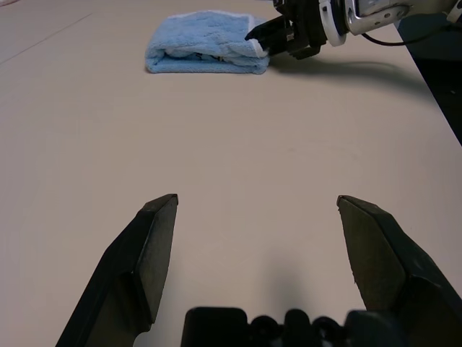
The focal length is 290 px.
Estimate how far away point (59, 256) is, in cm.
19.1
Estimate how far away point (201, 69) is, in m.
0.377
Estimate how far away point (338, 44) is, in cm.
33.4
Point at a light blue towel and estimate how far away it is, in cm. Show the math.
Pixel: (203, 41)
Edges: (150, 41), (258, 42)
Size in the image = √((258 − 150)² + (42 − 41)²) = 108 px
True size ≈ 14.7 cm
Distance from the camera = focal length × true size ÷ size in the image = 290 × 14.7 ÷ 108 = 39.5 cm
